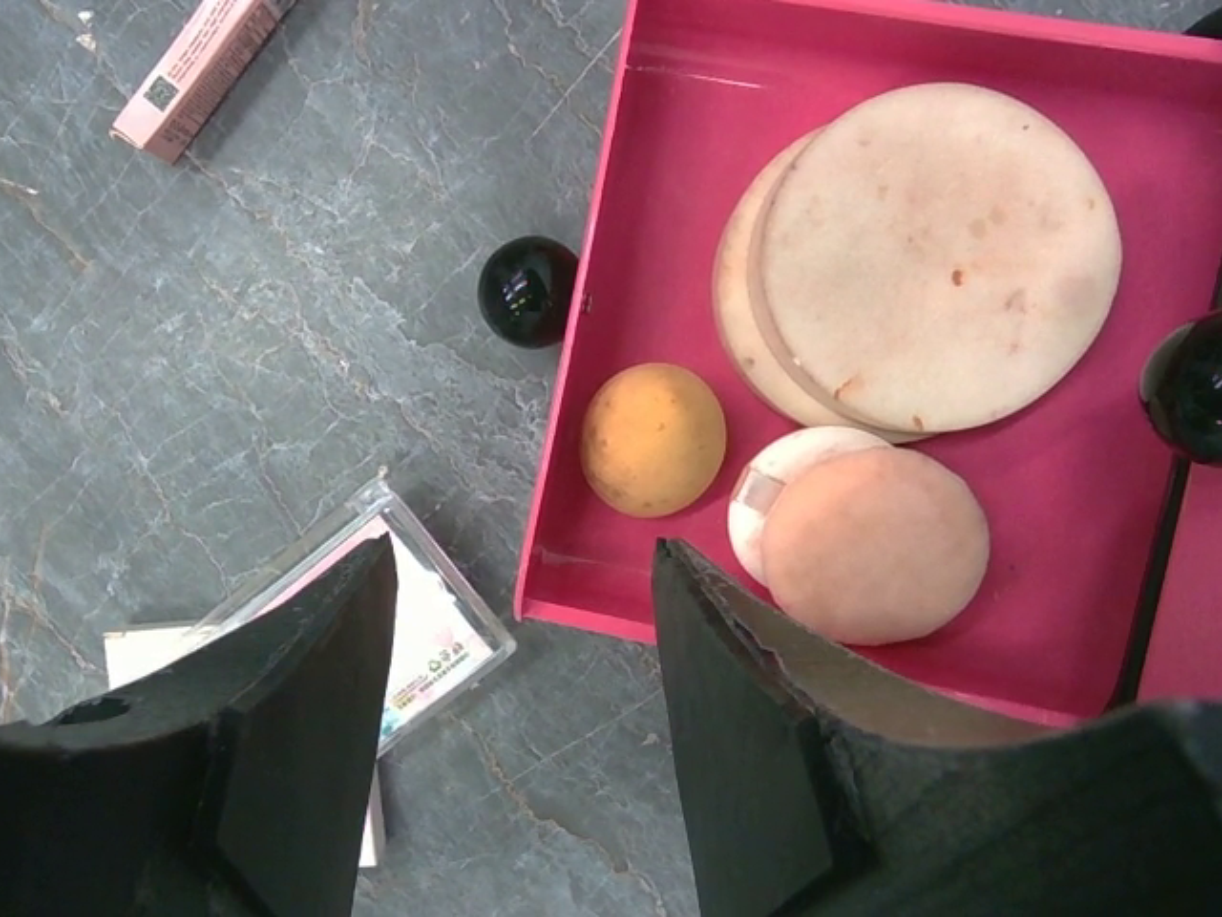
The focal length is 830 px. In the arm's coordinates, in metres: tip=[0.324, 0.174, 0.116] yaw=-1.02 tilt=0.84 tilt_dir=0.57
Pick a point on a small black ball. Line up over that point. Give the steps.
Small black ball: at (526, 277)
Spot straight below the gripper: (530, 518)
Error right in the picture ≈ -0.002 m
Error up in the picture ≈ 0.062 m
Picture right, in the arm's axes = (cos(yaw), sin(yaw)) = (cos(-1.02), sin(-1.02)) = (0.523, -0.852)
Picture up, in the arm's axes = (-sin(yaw), cos(yaw)) = (0.852, 0.523)
Move = error right × picture right + error up × picture up = -0.002 × (0.523, -0.852) + 0.062 × (0.852, 0.523) = (0.052, 0.034) m
Target = tip + move = (0.324, 0.174) + (0.052, 0.034) = (0.376, 0.208) m
Distance to move = √(0.052² + 0.034²) = 0.062 m
Already lined up (within 0.02 m)? 0.062 ≥ 0.02, so no
